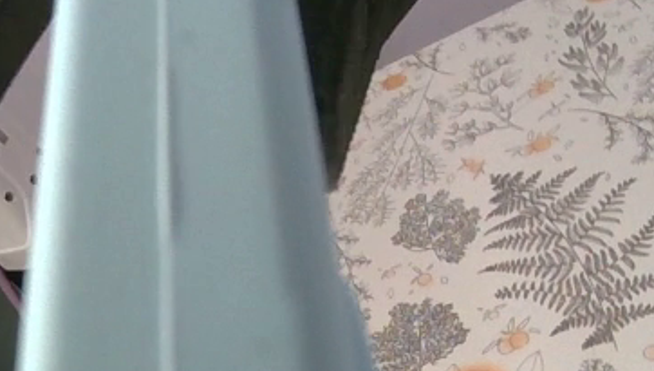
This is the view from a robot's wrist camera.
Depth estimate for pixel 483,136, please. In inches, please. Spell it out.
twenty-three inches
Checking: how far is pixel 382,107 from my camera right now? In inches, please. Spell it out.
twenty-six inches
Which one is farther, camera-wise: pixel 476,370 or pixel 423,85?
pixel 423,85
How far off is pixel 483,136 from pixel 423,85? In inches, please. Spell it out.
four inches
